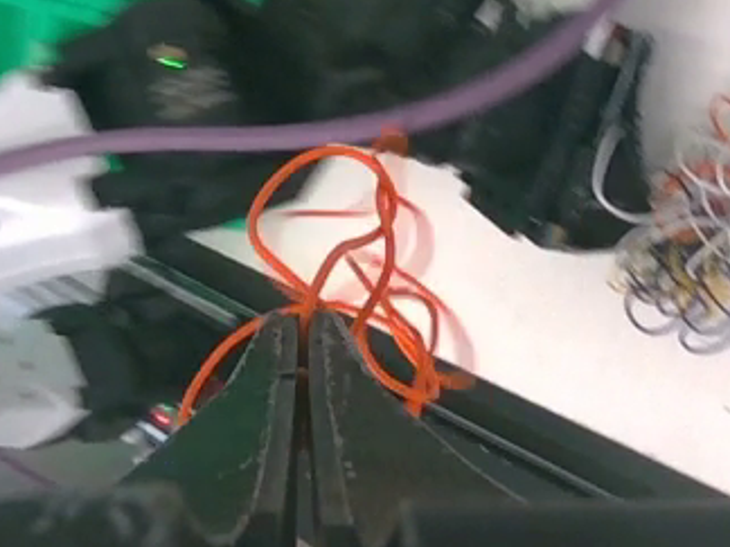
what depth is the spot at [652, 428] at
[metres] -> approximately 0.470 m
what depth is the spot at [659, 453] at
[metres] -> approximately 0.469 m
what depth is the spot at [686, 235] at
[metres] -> approximately 0.429 m
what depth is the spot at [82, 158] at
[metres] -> approximately 0.278 m
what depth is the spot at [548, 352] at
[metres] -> approximately 0.497 m
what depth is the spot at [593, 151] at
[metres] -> approximately 0.378 m
